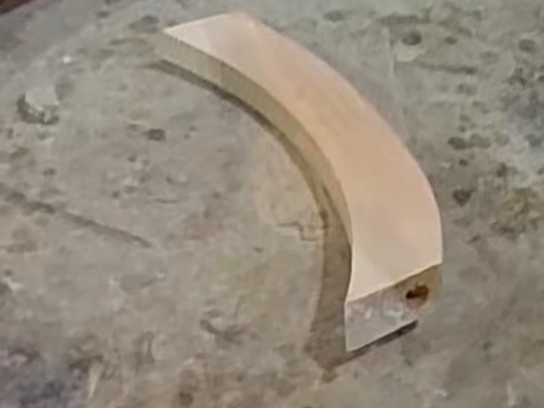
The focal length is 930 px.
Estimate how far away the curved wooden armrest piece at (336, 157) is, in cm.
60.4
